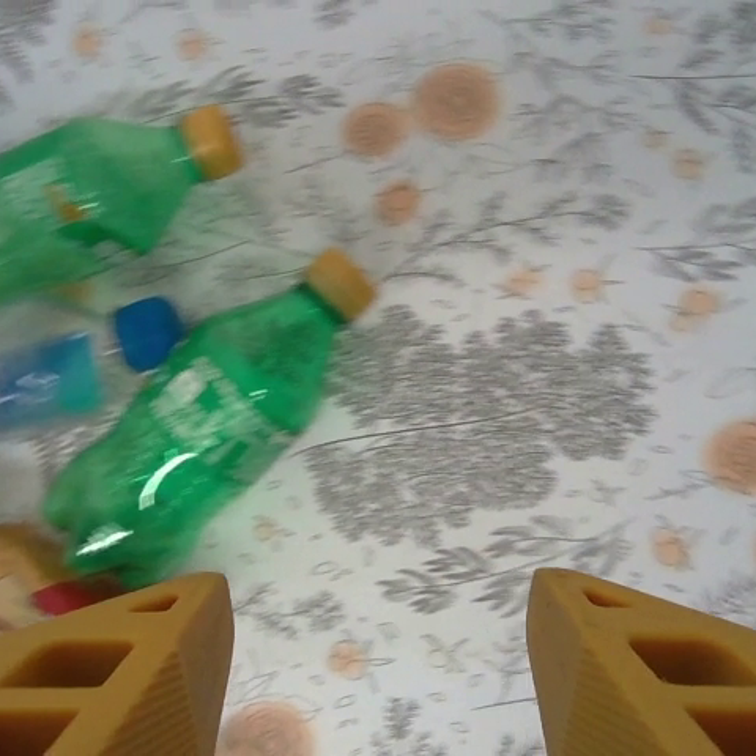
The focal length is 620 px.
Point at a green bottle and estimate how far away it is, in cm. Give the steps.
Pixel: (202, 418)
Opposite edges: (74, 566), (324, 298)
Size in pixels = √((324 − 74)² + (566 − 298)²) = 367 px
Actual size ≈ 14.8 cm
Distance = focal length × actual size / size in pixels = 620 × 14.8 / 367 = 25.0 cm
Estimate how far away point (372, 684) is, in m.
0.268
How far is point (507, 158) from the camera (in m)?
0.283
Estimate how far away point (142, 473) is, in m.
0.236
